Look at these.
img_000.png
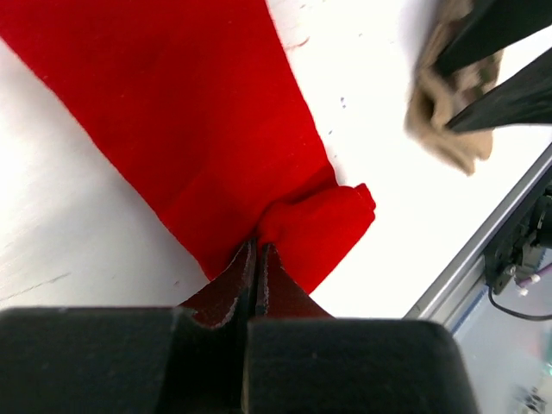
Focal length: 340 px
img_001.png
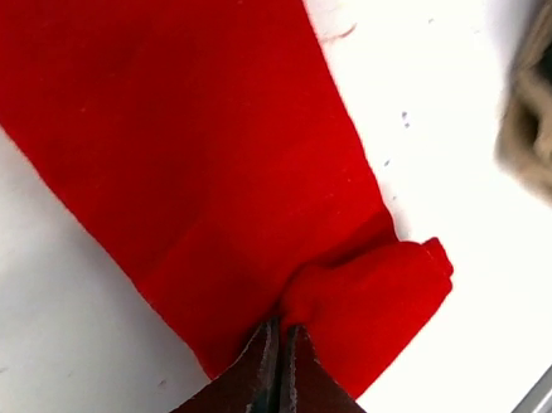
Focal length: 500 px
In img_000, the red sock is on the left.
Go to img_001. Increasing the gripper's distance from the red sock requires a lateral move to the right.
